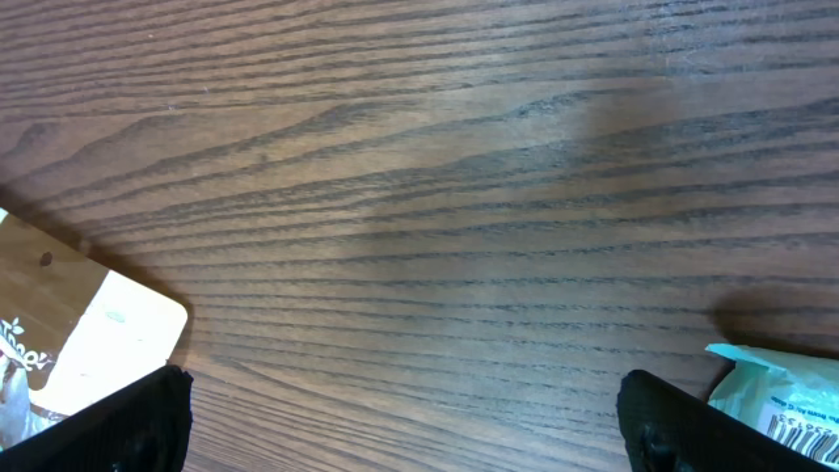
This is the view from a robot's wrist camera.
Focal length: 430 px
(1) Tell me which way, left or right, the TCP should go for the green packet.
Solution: right
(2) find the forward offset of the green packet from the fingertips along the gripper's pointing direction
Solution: ~1 cm
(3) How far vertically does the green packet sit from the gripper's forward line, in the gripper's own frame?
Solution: down by 1 cm
